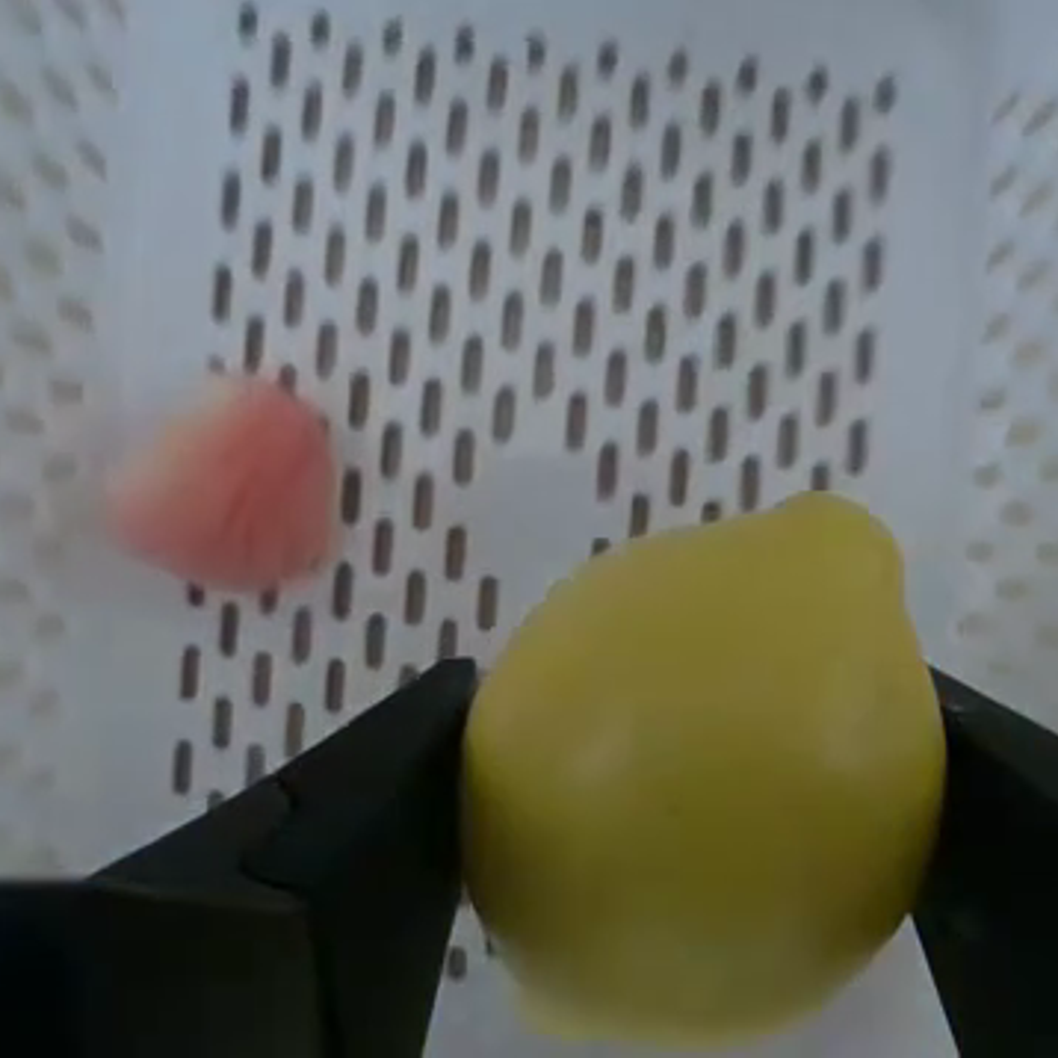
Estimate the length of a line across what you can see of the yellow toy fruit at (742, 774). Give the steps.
Real size ≈ 4.2 cm
Edge pixels: (465, 850), (939, 721)
Apparent size = sqrt((939 - 465)^2 + (850 - 721)^2) = 491 px
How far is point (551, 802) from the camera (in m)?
0.077
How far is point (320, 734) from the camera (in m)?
0.141
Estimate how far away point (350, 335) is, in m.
0.143
